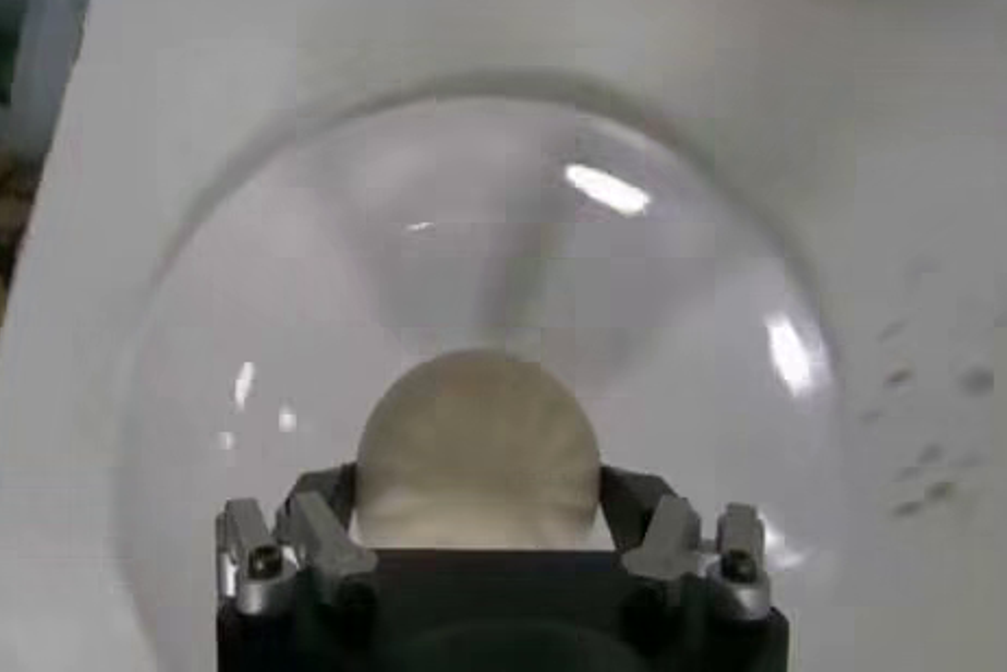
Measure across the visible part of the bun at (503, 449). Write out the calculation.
True span ≈ 7.6 cm
Endpoints: (358, 449), (598, 449)
Span in the image = 598 - 358 = 240 px
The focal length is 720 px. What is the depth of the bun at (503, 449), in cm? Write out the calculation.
Distance = focal length × true span / span in the image = 720 × 7.6 / 240 = 22.8 cm
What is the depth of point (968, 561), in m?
0.35
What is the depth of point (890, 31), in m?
0.33
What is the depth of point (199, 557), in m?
0.32
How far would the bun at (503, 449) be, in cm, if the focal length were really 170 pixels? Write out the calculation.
Distance = focal length × true span / span in the image = 170 × 7.6 / 240 = 5.4 cm
